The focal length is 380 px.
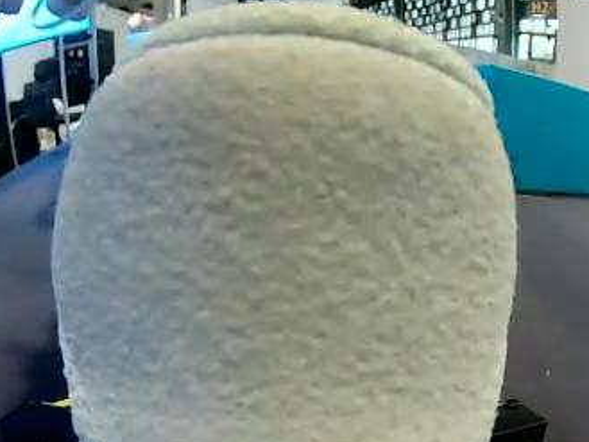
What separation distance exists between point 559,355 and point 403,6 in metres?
7.91

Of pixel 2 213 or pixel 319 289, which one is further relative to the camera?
pixel 2 213

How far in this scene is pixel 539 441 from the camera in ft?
0.20

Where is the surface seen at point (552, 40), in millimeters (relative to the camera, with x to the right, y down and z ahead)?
(4115, -2943, 4463)

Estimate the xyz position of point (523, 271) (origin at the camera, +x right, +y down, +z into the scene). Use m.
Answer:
(0.159, 0.032, 0.226)

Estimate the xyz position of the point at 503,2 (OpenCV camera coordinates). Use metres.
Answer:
(3.634, -3.819, 4.979)

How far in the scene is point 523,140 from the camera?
36.0 centimetres

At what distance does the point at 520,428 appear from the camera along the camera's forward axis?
61 mm

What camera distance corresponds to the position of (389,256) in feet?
0.15

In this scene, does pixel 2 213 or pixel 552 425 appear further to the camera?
pixel 2 213

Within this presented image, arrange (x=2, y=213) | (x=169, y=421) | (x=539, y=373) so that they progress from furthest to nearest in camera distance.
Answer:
(x=2, y=213) → (x=539, y=373) → (x=169, y=421)

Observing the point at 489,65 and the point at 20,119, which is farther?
the point at 20,119

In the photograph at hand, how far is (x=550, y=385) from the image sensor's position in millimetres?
132

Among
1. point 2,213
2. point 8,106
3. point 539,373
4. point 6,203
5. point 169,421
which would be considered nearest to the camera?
point 169,421

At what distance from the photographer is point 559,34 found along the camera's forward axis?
4.29 meters

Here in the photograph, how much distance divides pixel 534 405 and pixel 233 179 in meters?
0.16

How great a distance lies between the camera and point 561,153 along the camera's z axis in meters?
0.37

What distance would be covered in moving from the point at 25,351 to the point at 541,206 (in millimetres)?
458

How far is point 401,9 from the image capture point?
21.140ft

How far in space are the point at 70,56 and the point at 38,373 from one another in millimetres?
4612

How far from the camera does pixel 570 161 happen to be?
37.9 centimetres

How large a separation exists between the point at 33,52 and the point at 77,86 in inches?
30.81

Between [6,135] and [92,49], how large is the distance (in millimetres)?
1682
